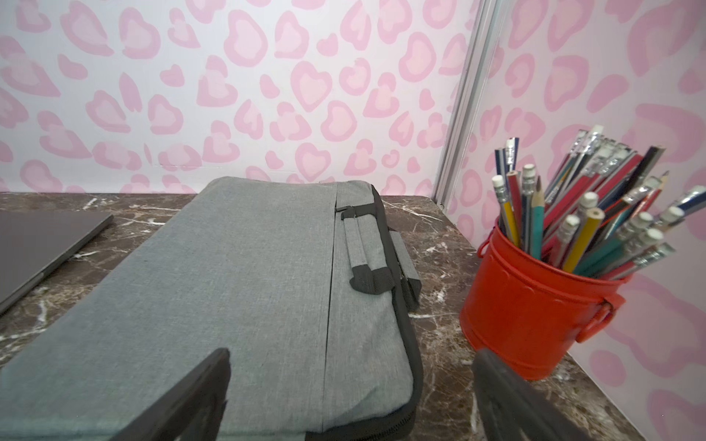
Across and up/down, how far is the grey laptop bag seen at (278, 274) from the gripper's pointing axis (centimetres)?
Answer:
left: 8.0 centimeters; down: 8.0 centimeters
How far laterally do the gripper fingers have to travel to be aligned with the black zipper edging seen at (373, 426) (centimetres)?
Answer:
right: 1.5 centimeters
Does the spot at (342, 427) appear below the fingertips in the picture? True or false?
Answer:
true
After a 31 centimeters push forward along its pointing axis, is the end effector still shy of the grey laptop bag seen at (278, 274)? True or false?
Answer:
false
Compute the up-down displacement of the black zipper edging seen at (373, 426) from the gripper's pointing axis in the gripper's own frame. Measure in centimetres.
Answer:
down: 9.6 centimeters
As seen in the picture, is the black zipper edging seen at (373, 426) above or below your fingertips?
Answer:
below
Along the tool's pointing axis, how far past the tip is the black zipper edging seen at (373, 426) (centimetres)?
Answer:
2.6 centimeters
